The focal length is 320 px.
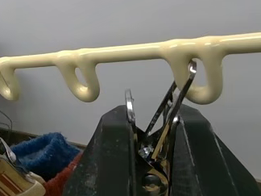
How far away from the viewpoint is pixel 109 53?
3.54 inches

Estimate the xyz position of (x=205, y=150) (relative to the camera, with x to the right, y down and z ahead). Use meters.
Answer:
(0.017, 0.012, 0.074)

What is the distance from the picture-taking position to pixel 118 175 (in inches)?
2.63

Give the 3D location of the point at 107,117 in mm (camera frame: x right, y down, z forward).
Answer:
(-6, 5, 86)

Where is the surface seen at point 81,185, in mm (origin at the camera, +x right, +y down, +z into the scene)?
(-10, 18, 66)

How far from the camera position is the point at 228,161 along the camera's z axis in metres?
0.073

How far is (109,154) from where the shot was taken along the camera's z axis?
0.238 feet

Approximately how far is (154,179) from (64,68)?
4.4cm

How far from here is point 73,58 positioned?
0.306ft

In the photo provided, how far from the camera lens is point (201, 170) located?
68 mm

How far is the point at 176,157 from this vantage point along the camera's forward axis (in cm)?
8.6

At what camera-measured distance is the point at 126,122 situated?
8.4 centimetres

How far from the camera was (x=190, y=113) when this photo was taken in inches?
3.42
